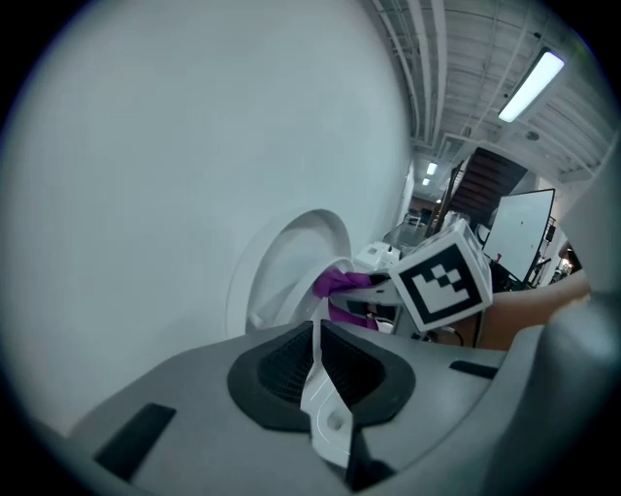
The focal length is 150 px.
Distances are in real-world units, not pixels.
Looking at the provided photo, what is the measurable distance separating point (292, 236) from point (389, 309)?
19.6 centimetres

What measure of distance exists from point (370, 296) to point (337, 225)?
232 mm

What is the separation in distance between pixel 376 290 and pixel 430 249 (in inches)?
3.39

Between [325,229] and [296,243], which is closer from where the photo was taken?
[296,243]

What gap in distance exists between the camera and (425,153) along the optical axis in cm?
301.2

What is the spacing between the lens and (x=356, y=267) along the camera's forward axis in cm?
78.4

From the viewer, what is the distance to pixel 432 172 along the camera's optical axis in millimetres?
3796

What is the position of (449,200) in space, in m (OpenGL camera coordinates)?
(3.738, 1.335, -3.188)

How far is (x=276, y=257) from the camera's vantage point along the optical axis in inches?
9.59

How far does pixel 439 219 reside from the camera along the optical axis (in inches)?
137.44

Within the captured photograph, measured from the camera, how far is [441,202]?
3.545 metres

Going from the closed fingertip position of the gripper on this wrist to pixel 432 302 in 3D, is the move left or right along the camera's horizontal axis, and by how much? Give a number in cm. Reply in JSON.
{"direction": "right", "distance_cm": 8.2}

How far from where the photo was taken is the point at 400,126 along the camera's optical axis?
139.1cm

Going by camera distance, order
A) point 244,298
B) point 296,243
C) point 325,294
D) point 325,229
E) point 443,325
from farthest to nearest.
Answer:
point 325,229
point 296,243
point 325,294
point 244,298
point 443,325

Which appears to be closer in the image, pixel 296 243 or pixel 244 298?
pixel 244 298

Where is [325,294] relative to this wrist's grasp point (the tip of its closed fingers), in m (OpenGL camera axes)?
(0.005, -0.018, -0.104)

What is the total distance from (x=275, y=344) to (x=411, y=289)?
0.106m

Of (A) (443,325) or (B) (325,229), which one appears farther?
(B) (325,229)

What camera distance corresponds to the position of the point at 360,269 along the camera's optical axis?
778mm

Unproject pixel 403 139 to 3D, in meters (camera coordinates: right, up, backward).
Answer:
(1.282, 1.601, -1.706)

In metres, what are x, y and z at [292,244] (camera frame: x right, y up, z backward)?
(-0.045, 0.005, -0.272)

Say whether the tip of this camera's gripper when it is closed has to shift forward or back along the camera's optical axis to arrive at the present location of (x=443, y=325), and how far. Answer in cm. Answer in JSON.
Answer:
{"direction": "back", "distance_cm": 2.4}

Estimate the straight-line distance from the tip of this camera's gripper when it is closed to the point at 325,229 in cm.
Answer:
26.2

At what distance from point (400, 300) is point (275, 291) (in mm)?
197

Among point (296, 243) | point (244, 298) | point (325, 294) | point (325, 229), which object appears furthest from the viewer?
point (325, 229)

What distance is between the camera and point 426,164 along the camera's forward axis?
11.627 ft

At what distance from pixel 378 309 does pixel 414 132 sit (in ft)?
11.679
